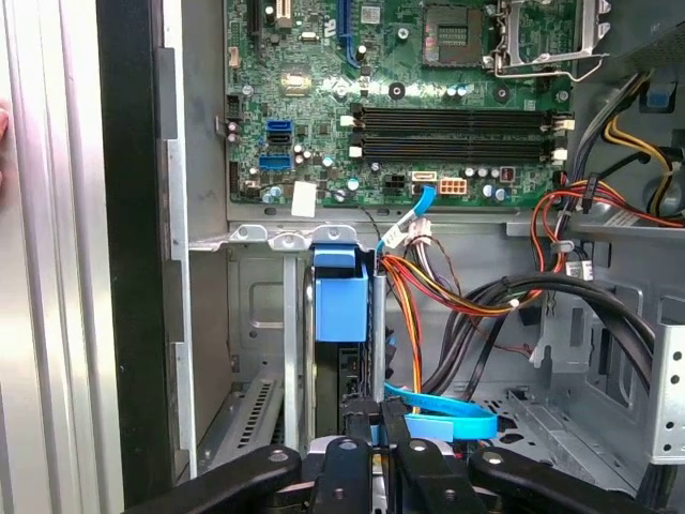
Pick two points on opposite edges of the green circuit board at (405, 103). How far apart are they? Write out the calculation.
True span: about 24.4 cm
Opposite edges: (227, 103), (568, 103)
Apparent span = 568 - 227 = 341 px
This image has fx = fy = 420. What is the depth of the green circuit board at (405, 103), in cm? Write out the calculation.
Distance from the camera = focal length * true span / apparent span = 420 * 24.4 / 341 = 30.1 cm
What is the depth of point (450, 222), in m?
0.321
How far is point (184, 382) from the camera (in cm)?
16.8
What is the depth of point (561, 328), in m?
0.279
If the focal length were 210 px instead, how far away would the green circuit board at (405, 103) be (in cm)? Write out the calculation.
Distance from the camera = focal length * true span / apparent span = 210 * 24.4 / 341 = 15.0 cm
